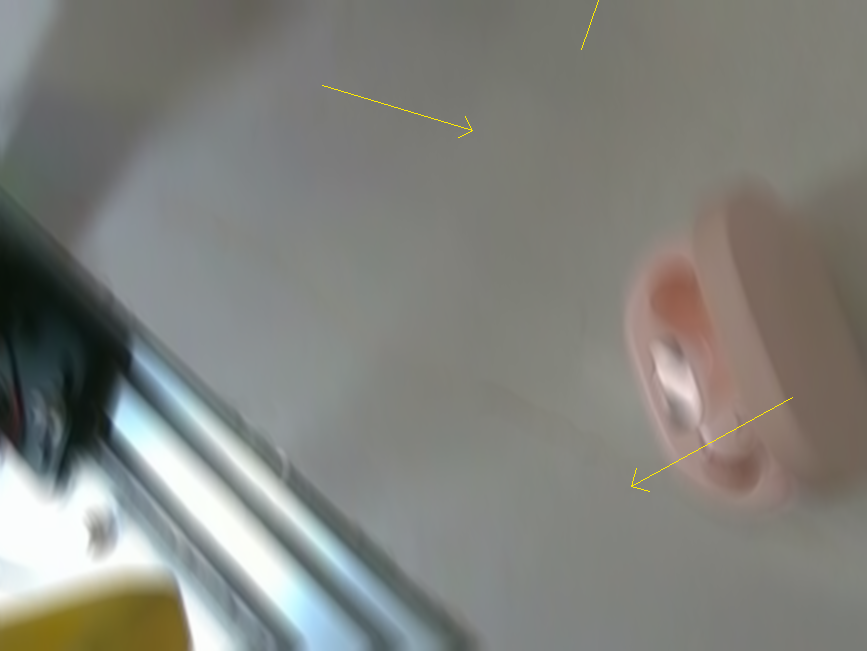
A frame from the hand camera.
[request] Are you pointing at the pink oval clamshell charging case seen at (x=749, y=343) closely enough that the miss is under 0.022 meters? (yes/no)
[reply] No
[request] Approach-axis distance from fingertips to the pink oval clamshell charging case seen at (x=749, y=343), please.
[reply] 0.07 meters
